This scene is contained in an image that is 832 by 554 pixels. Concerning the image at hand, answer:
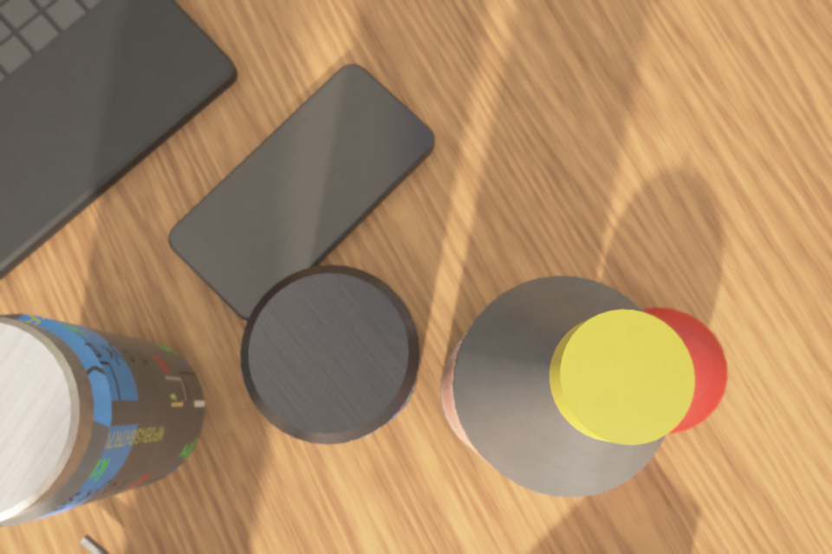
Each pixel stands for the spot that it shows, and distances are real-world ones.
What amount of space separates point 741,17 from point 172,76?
12.89 inches

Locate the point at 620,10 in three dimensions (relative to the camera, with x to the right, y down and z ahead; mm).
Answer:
(119, -155, 411)

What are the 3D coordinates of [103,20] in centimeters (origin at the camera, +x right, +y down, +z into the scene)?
(-17.6, -14.5, 39.7)

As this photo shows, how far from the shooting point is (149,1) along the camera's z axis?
1.310 ft

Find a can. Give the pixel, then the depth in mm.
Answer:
(330,354), 255 mm

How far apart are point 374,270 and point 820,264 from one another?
24.3 centimetres

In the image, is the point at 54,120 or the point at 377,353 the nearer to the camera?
the point at 377,353

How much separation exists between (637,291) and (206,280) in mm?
232

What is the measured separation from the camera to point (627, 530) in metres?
0.361

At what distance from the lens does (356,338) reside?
0.256m

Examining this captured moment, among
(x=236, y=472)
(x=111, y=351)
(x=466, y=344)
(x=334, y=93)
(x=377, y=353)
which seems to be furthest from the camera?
(x=334, y=93)

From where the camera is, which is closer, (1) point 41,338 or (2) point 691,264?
(1) point 41,338

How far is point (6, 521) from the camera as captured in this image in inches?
9.66

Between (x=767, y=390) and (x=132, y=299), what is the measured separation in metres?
0.343

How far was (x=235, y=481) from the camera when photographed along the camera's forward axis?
36.5 centimetres

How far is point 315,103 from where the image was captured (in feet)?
1.287

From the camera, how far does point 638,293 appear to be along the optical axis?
38.2 centimetres

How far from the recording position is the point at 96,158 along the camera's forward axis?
0.383 meters
